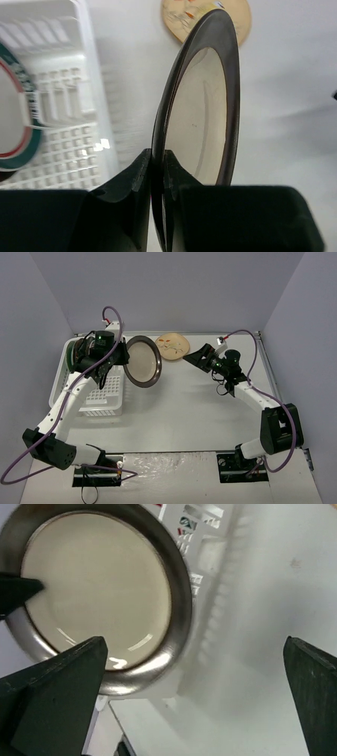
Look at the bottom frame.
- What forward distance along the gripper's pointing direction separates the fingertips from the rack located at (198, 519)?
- 34.9 centimeters.
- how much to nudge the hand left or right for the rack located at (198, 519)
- Right 0.8 centimeters.
